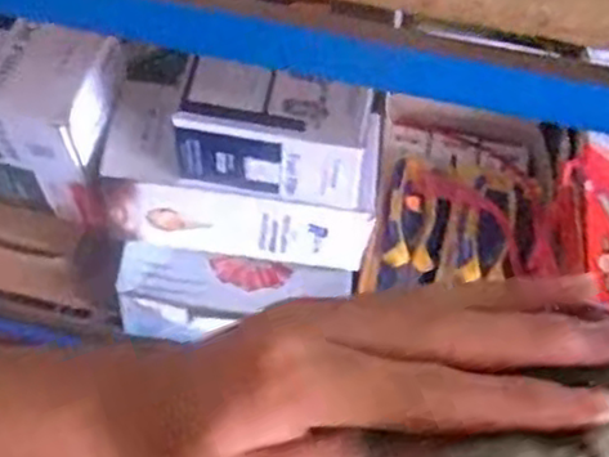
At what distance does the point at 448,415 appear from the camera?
27.3 centimetres

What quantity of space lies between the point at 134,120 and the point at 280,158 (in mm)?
145

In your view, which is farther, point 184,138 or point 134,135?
point 134,135

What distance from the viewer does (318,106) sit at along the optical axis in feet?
1.953

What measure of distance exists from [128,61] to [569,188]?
0.394 metres

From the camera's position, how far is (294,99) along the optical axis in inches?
23.88

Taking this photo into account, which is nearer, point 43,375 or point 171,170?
point 43,375

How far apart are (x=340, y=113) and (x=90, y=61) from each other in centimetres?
19.0

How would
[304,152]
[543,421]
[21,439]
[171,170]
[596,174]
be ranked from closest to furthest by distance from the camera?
[543,421] < [21,439] < [304,152] < [171,170] < [596,174]

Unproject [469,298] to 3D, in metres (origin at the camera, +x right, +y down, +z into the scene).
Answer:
(0.055, 0.023, 0.295)

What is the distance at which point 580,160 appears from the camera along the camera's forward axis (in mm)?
771

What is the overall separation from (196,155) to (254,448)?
0.358m

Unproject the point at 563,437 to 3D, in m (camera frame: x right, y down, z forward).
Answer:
(0.075, 0.060, 0.262)

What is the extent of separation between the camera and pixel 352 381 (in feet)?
0.919

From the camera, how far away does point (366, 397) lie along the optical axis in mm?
280

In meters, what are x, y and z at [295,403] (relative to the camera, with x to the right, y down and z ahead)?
(-0.003, 0.056, 0.284)

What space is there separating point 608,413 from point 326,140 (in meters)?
0.353

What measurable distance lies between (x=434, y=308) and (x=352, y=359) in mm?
35

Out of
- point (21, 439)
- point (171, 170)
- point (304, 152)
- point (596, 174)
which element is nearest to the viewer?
point (21, 439)

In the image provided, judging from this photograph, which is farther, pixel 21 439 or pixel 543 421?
pixel 21 439

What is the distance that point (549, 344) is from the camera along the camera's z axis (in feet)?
0.904

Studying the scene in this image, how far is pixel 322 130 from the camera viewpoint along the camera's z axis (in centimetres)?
58.8

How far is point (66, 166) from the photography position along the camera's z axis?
26.53 inches
